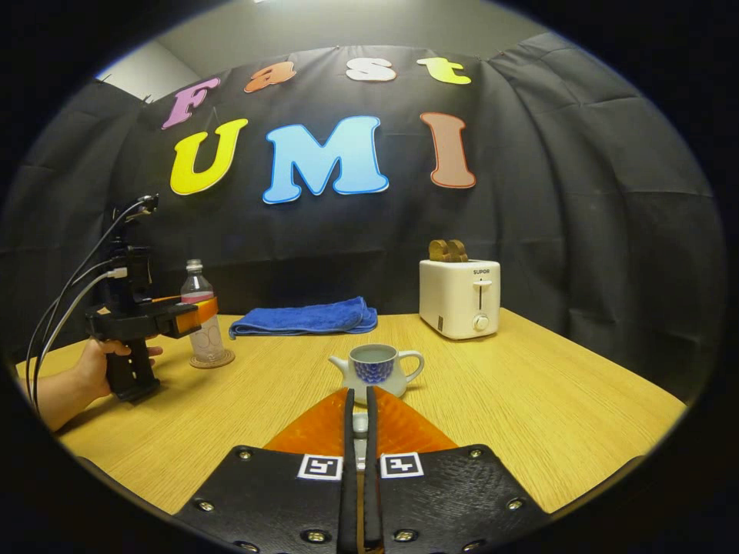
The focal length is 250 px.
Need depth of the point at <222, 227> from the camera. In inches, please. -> roughly 24.6 in
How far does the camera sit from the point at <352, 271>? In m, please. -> roughly 0.659 m
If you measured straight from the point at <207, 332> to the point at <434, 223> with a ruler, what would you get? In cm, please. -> roughly 61.1 cm
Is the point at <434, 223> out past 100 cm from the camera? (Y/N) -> N
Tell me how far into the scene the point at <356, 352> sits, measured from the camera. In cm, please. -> roughly 28.0 cm
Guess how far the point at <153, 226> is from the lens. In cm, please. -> roughly 59.0 cm
